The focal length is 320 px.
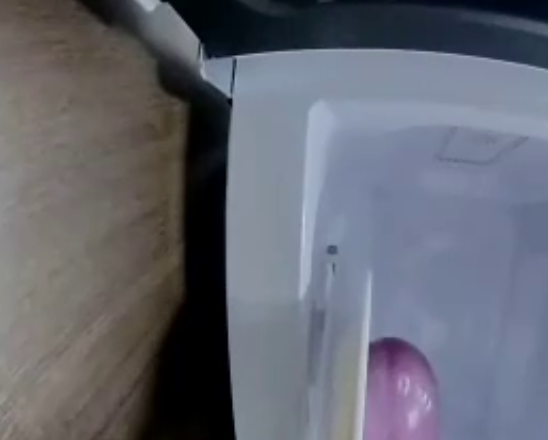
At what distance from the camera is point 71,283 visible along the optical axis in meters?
0.09

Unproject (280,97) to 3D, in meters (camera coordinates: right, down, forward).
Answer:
(0.001, -0.044, 0.119)

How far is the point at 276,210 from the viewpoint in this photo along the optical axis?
0.389 ft

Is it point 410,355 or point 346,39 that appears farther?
point 410,355

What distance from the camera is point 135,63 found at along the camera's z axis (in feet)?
0.34

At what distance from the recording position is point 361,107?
0.12 m

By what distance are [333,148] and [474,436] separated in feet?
1.16

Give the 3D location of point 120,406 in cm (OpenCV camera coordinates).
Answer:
(-5.4, 5.7, 9.4)

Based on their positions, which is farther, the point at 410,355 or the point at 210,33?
the point at 410,355

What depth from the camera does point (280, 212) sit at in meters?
0.12

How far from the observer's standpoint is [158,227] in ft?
0.39

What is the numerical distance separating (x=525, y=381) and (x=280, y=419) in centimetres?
27.1

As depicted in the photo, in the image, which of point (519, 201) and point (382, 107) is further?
point (519, 201)

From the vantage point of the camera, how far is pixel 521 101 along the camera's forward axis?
91 millimetres

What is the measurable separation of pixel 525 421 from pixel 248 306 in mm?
285

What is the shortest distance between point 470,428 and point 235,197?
37.4 centimetres

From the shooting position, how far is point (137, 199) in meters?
0.11

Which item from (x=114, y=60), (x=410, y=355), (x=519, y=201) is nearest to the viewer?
(x=114, y=60)

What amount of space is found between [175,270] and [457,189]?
288 millimetres

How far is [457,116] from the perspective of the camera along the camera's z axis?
0.349ft

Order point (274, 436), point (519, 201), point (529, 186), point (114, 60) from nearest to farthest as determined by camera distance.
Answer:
point (114, 60) < point (274, 436) < point (529, 186) < point (519, 201)

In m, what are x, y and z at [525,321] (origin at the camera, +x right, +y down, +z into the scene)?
(0.252, 0.090, 0.249)

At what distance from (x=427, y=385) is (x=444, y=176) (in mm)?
227
